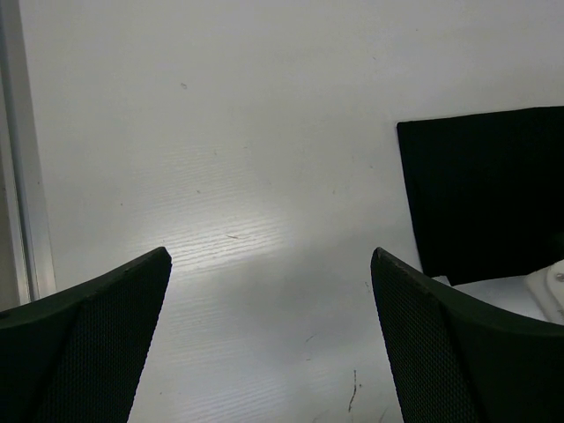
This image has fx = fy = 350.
The spot at pixel (159,178) lies at roughly 0.351 m from the camera.
The spot at pixel (367,217) is at a depth of 0.365 m.
For the spot at pixel (252,375) versus the spot at pixel (458,397), the deeper object is the spot at pixel (252,375).
